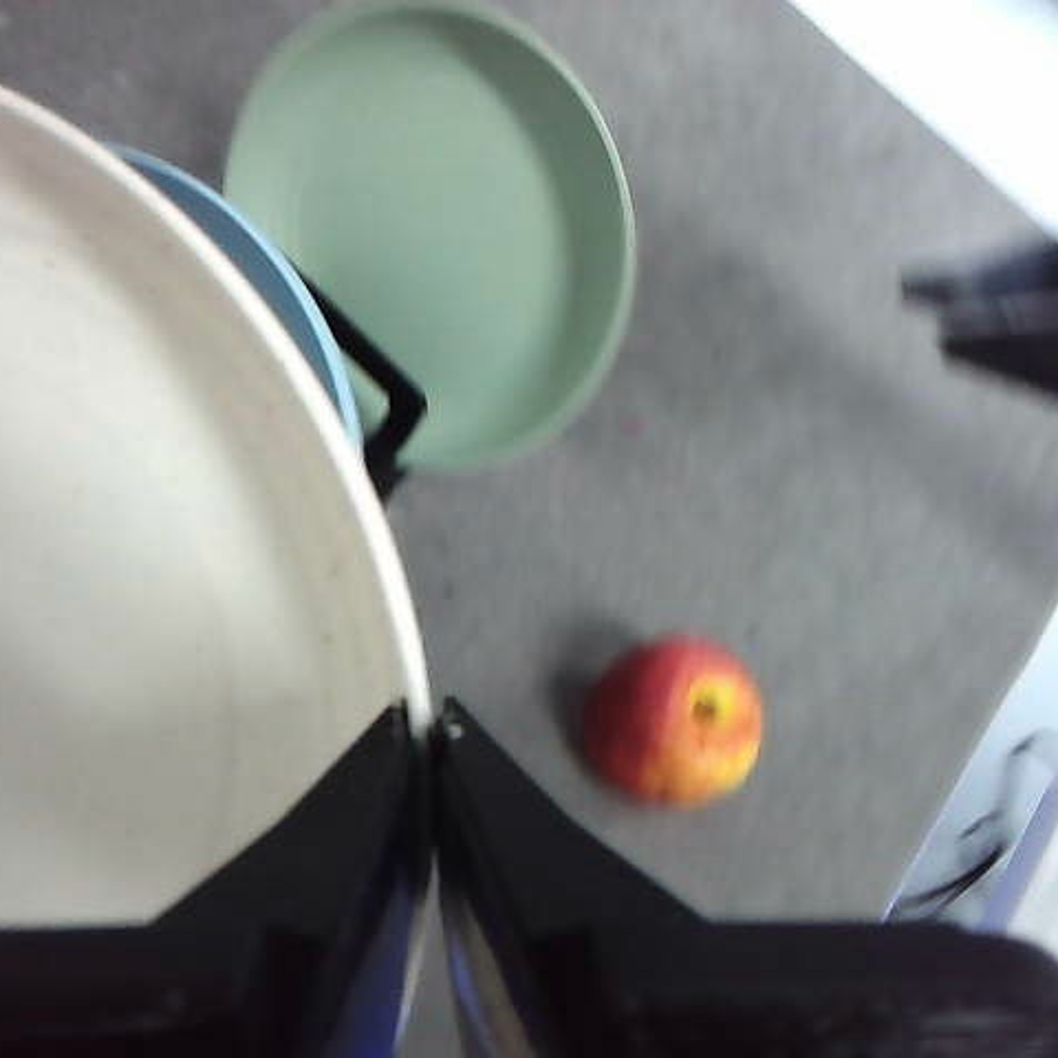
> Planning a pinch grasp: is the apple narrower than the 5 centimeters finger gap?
no
